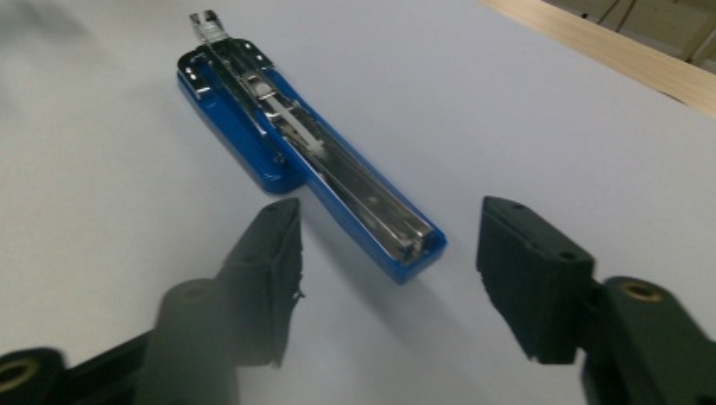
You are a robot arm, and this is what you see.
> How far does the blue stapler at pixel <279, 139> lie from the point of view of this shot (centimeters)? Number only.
17.7
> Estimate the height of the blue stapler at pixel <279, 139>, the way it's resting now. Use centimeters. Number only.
4.0
